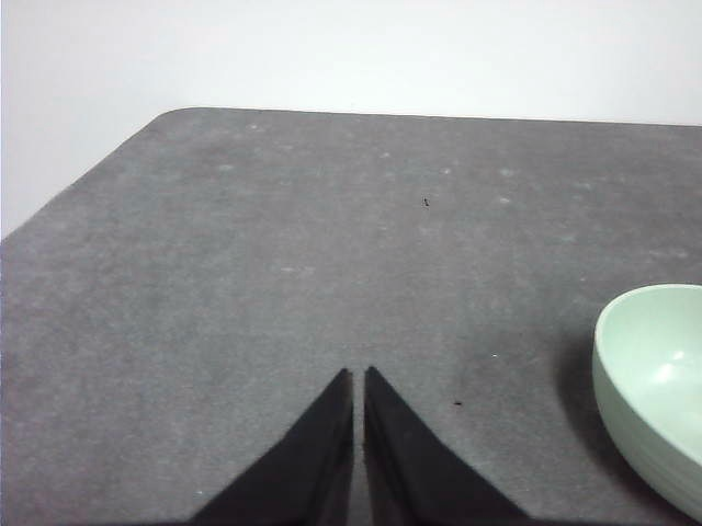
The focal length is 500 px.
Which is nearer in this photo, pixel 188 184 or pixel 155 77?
pixel 188 184

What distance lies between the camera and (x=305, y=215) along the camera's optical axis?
446 mm

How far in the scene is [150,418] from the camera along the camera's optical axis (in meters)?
0.256

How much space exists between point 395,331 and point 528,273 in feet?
0.419

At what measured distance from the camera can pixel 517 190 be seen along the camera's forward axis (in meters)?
0.507

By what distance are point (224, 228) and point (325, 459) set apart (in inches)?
14.29

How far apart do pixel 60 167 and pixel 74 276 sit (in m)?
0.485

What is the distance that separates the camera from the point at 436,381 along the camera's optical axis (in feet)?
0.927

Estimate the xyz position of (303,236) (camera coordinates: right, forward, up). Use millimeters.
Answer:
(-47, 416, 23)

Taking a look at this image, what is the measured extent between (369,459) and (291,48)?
64.8 cm

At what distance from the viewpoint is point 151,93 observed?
69.4 cm

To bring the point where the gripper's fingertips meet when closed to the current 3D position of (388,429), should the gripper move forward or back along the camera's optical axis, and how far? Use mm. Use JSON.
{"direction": "back", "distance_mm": 32}

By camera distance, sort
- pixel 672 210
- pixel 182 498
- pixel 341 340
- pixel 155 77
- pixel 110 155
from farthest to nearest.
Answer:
pixel 155 77, pixel 110 155, pixel 672 210, pixel 341 340, pixel 182 498

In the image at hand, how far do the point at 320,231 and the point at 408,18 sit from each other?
370mm

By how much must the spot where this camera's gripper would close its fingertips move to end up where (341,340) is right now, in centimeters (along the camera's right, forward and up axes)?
(-1.2, 18.6, -1.8)

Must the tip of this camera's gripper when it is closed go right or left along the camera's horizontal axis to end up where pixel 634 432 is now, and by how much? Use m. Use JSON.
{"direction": "right", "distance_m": 0.111}

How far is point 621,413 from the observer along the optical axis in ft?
0.686

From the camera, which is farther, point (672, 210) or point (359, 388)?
point (672, 210)

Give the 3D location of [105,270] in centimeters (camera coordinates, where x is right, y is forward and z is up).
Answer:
(-18.5, 36.5, -0.5)

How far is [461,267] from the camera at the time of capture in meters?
0.383

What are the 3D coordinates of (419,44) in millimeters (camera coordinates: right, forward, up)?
(79, 654, 287)

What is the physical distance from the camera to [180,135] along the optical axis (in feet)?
2.020

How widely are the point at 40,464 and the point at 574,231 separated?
41.1cm

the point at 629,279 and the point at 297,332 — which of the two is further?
the point at 629,279

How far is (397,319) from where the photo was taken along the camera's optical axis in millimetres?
328

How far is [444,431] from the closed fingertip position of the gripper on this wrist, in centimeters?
14.8

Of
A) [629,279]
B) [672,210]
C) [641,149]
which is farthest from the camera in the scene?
[641,149]
